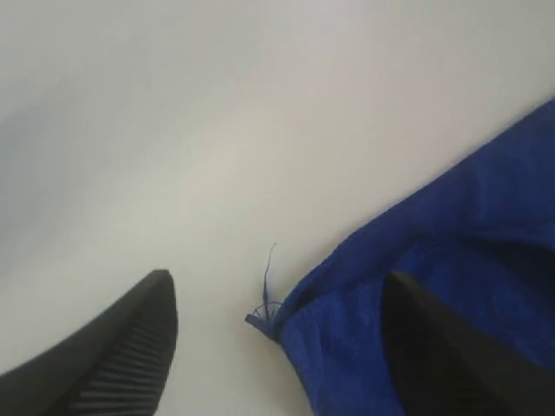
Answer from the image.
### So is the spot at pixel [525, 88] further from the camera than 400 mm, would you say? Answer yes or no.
No

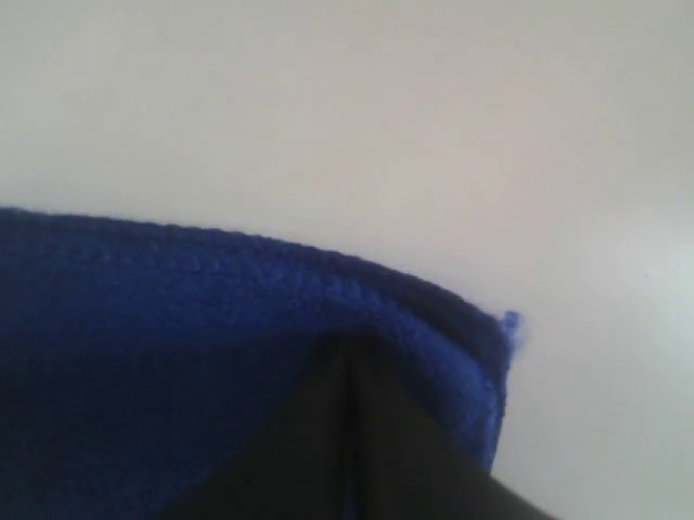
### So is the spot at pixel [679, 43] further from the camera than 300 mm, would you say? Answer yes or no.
No

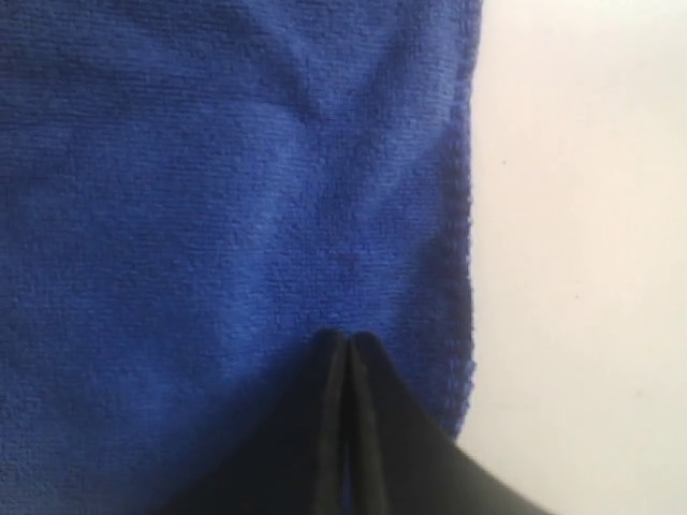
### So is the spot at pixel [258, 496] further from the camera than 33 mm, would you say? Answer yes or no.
Yes

